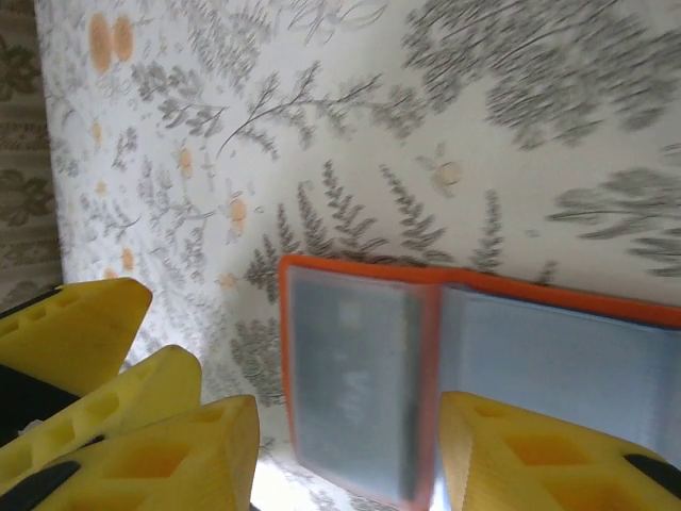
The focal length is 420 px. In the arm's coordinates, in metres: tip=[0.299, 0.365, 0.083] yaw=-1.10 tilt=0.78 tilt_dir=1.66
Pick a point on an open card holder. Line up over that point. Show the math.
Open card holder: pixel (351, 373)
Spot straight below the gripper: (474, 334)
Gap right in the image: about -0.046 m
Gap up in the image: about -0.025 m
Image right, in the arm's axes = (cos(yaw), sin(yaw)) = (cos(-1.10), sin(-1.10)) = (0.454, -0.891)
Image up, in the arm's axes = (-sin(yaw), cos(yaw)) = (0.891, 0.454)
Move = gap right * image right + gap up * image up = -0.046 * (0.454, -0.891) + (-0.025) * (0.891, 0.454) = (-0.043, 0.030) m
Goal = tip + move = (0.299, 0.365) + (-0.043, 0.030) = (0.256, 0.395) m
Length of the move = sqrt((-0.043)^2 + 0.030^2) = 0.052 m
Lined up to begin with (within 0.02 m)? 0.052 >= 0.02, so no
